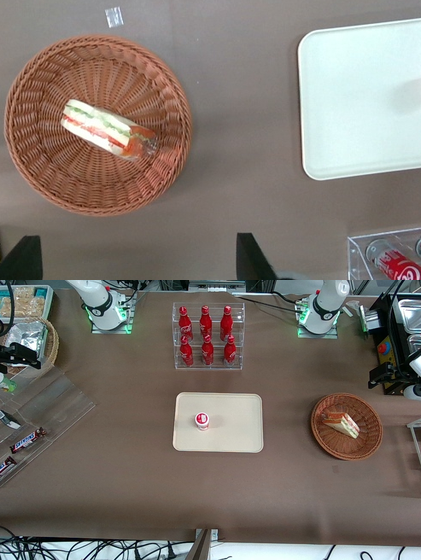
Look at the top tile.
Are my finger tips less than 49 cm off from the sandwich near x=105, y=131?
yes
